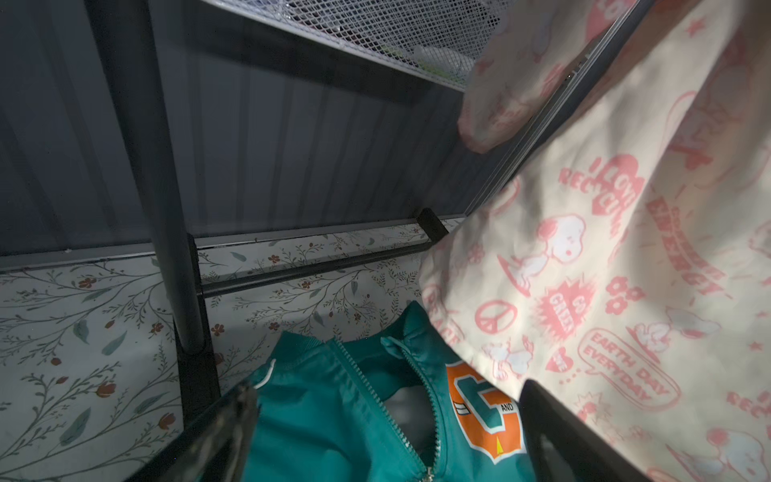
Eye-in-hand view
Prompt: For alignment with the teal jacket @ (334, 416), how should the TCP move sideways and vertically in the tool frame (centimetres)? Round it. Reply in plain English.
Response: I'd say 4 cm left and 13 cm down.

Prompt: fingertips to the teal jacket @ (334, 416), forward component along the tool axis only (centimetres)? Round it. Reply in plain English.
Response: 7 cm forward.

